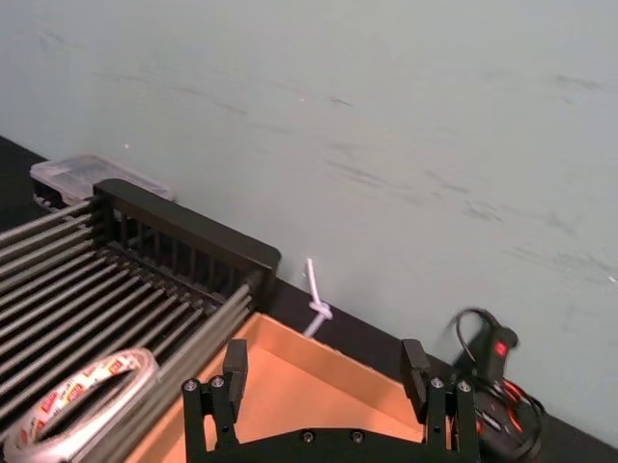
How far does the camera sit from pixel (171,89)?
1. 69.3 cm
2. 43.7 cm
2
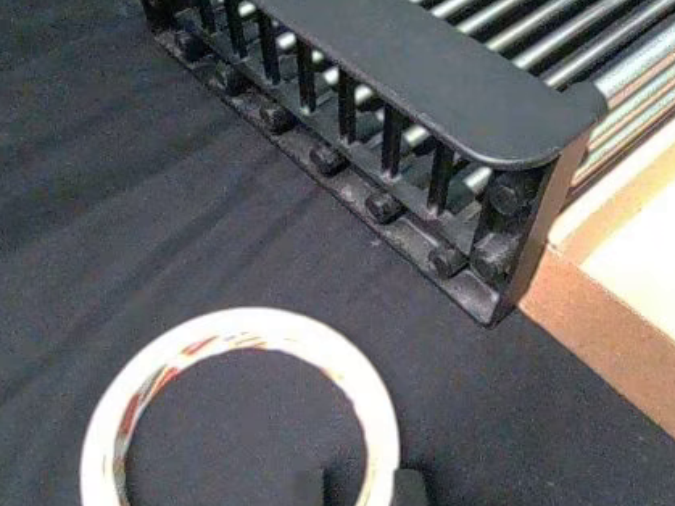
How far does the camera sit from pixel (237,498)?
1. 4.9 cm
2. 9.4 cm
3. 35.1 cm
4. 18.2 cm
4
